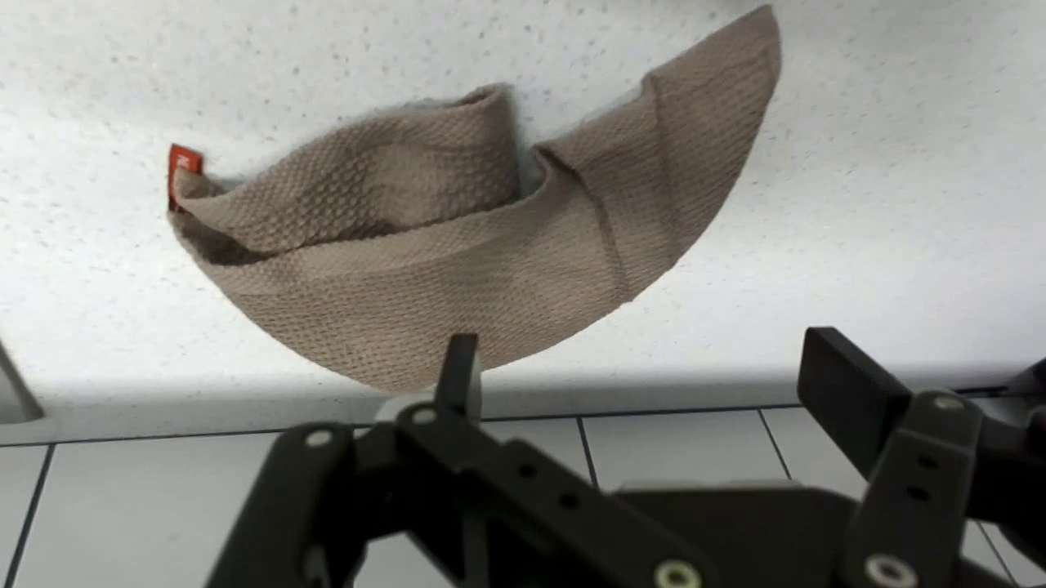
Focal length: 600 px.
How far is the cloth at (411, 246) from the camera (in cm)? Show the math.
True size ≈ 27.7 cm
Edges: (226, 296), (748, 156)
Size in the image = √((748 - 226)² + (296 - 156)²) = 540 px
Distance from the camera = focal length · true size / size in the image = 600 · 27.7 / 540 = 30.8 cm
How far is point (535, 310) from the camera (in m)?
0.37
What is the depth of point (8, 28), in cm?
21.7
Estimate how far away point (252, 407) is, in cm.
43.1
